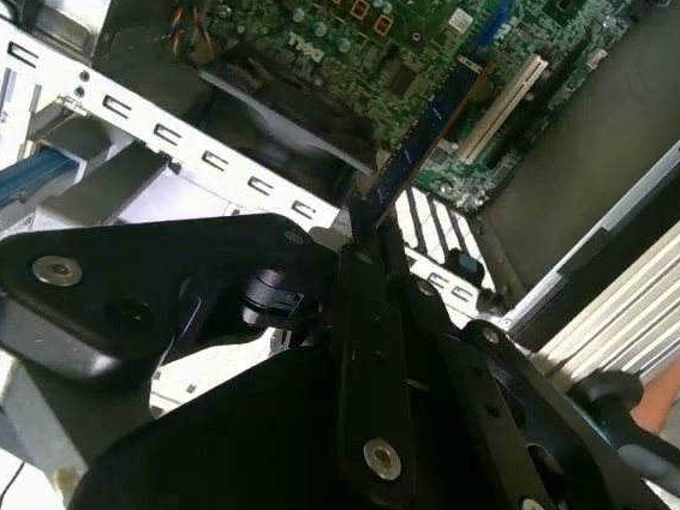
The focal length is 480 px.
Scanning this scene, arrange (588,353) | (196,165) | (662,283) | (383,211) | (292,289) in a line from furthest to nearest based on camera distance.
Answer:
(588,353), (662,283), (196,165), (383,211), (292,289)

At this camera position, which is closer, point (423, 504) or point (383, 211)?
point (423, 504)

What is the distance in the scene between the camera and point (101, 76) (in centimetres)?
18.8

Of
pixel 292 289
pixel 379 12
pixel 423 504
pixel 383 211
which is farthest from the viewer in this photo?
pixel 379 12

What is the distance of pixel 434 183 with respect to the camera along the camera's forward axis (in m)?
0.374

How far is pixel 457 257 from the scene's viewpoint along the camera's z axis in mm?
261

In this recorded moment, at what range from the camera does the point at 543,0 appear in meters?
0.306

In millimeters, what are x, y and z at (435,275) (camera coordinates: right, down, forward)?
(46, 10, 230)

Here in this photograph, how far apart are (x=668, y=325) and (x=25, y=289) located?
542 mm

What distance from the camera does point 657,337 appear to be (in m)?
0.467

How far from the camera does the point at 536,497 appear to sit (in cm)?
6.6

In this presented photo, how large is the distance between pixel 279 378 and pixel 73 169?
13.44 inches

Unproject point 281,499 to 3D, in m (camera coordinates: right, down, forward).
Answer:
(-0.007, 0.031, 0.061)

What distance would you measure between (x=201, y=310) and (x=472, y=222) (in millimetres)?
315

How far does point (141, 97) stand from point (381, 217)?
0.381 ft

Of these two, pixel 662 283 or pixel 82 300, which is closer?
pixel 82 300

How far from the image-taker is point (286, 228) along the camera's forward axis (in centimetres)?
11.5

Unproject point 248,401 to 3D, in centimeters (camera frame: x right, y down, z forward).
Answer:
(-1.4, 2.2, 7.3)

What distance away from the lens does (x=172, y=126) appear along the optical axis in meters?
0.198

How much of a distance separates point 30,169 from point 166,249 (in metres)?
0.292

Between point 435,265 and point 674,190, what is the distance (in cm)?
11.3

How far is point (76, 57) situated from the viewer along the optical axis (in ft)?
0.625

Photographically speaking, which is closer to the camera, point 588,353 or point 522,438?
point 522,438
